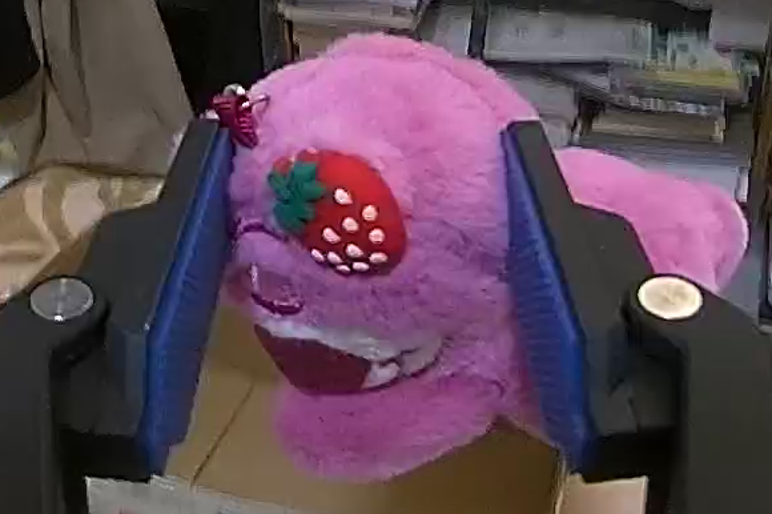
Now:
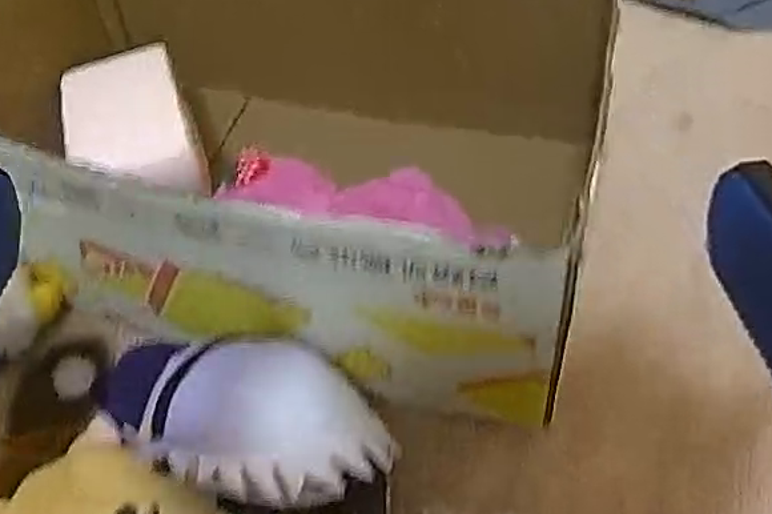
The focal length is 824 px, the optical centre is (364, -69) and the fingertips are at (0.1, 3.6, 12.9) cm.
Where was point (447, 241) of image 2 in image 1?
out of view
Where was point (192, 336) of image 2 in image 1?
out of view
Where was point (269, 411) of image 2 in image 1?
out of view
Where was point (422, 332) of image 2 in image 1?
out of view
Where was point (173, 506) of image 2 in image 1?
out of view
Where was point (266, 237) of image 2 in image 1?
out of view
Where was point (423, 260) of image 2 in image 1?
out of view
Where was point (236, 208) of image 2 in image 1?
[271, 512]
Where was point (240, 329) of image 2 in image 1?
out of view
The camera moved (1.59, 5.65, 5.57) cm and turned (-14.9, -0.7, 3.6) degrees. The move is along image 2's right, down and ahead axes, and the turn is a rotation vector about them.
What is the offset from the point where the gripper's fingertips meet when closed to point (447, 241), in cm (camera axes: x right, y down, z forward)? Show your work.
Match in image 1: out of view, so can't triangulate
Estimated depth ≈ 18.7 cm
Right of the camera ≈ 2.0 cm
Down from the camera ≈ 7.4 cm
From the fingertips = (right, down, depth) - fingertips = (2.0, 7.4, 18.7) - (0.1, 3.6, 12.9) = (1.9, 3.8, 5.8) cm
If I closed now, would that point be between the fingertips? no
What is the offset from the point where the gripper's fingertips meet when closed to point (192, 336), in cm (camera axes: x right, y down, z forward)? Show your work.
Match in image 1: out of view, so can't triangulate
Estimated depth ≈ 26.8 cm
Right of the camera ≈ -6.3 cm
Down from the camera ≈ 14.7 cm
From the fingertips = (right, down, depth) - fingertips = (-6.3, 14.7, 26.8) - (0.1, 3.6, 12.9) = (-6.4, 11.1, 13.9) cm
If I closed now, would that point be between the fingertips? no
